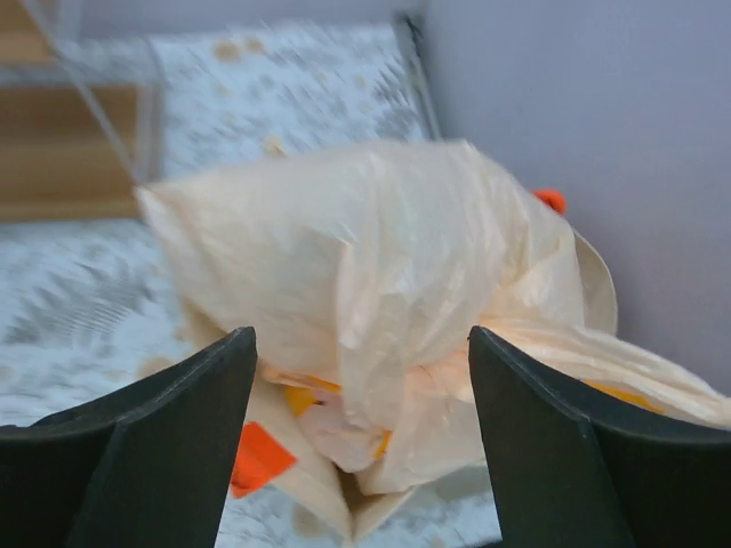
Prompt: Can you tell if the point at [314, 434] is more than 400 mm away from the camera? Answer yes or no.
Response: no

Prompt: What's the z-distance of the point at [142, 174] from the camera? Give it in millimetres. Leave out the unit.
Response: 534

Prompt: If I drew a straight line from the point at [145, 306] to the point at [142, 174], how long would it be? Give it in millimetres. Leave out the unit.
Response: 161

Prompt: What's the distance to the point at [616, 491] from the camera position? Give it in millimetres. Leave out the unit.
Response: 63

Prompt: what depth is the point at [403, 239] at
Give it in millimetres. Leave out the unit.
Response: 218

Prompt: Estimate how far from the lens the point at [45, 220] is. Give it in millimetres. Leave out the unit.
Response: 509

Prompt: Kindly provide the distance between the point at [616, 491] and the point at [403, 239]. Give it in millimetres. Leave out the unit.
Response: 164

